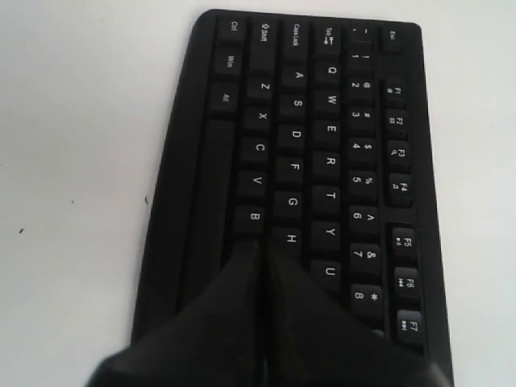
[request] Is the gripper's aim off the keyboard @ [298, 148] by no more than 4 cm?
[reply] Yes
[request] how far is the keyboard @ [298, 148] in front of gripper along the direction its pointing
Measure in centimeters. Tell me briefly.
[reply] Along the gripper's pointing direction, the keyboard @ [298, 148] lies ahead of the fingertips by 10.3 cm.
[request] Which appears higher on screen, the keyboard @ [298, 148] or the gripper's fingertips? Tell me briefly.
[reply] The keyboard @ [298, 148] is higher in the camera image.
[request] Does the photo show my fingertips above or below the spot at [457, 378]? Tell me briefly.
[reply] In the photo, the fingertips are above the spot at [457, 378].
